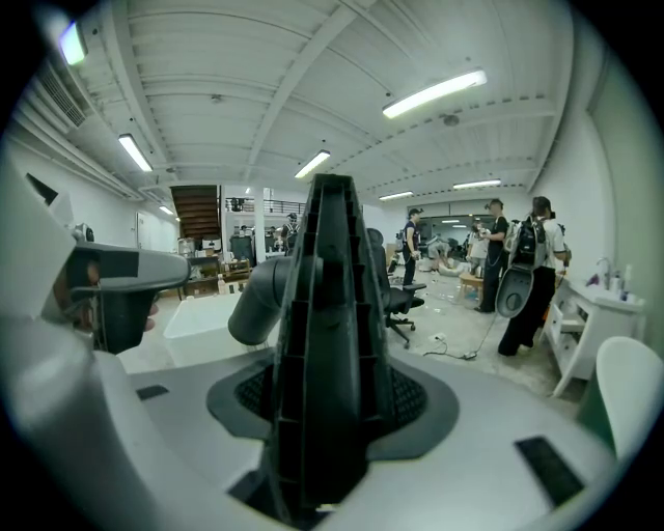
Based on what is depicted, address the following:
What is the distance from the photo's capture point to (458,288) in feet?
10.026

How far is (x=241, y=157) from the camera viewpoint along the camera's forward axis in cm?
252.8

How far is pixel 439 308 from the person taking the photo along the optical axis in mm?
2181

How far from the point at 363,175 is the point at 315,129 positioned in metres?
2.123

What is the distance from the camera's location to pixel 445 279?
3.926 m

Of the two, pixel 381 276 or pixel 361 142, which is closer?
pixel 381 276

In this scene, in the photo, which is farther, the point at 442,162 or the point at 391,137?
the point at 442,162

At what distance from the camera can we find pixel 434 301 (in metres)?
2.498

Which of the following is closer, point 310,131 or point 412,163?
point 310,131

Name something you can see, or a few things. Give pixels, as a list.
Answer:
- black floor nozzle [326,310]

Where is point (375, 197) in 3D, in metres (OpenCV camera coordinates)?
(1.311, -2.261, 4.630)

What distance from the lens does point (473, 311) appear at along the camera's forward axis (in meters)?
1.913

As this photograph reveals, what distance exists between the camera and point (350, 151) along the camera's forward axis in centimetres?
273.3

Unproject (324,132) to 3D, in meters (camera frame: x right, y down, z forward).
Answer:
(-0.156, -2.247, 2.091)

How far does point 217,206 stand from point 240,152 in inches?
79.89

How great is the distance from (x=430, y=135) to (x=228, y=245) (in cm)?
505.4

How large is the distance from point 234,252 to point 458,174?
6.105 meters

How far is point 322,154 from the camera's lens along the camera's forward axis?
2.309 meters
